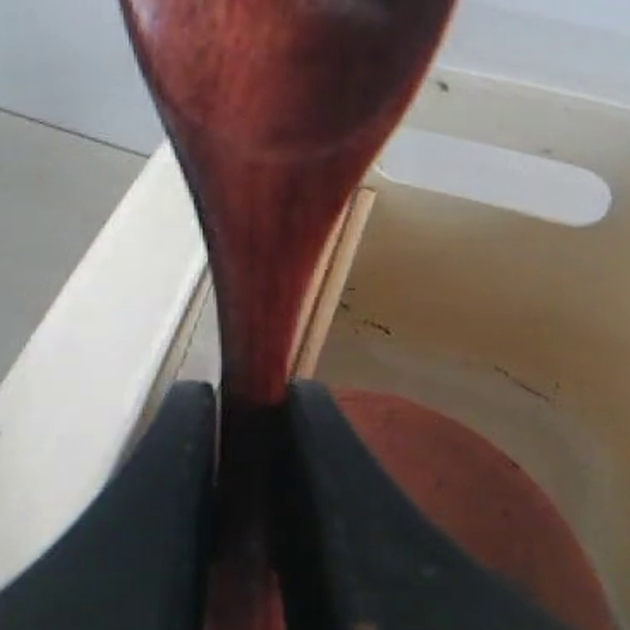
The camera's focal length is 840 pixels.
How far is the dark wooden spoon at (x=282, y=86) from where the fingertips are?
5.4 centimetres
